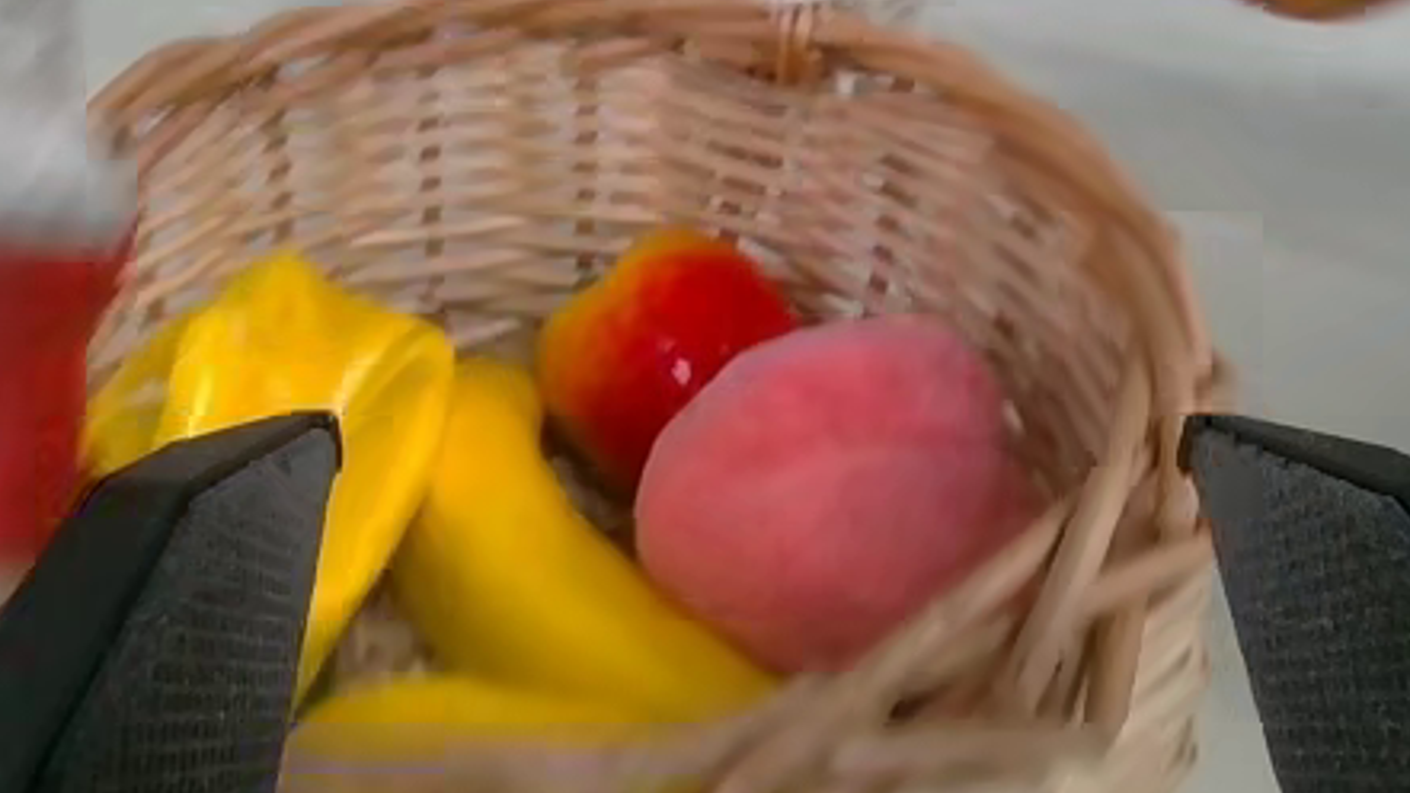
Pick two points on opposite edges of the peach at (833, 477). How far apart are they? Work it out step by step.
Physical size: about 6.3 cm
Endpoints: (675, 596), (985, 365)
Size in the image = sqrt((985 - 675)^2 + (596 - 365)^2) = 387 px
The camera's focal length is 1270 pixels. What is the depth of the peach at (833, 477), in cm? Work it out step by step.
Distance from the camera = focal length * physical size / size in the image = 1270 * 6.3 / 387 = 20.7 cm
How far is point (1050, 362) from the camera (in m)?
0.215
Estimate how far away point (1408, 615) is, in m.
0.073
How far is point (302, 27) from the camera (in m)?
0.247
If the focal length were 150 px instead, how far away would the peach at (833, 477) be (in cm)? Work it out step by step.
Distance from the camera = focal length * physical size / size in the image = 150 * 6.3 / 387 = 2.4 cm
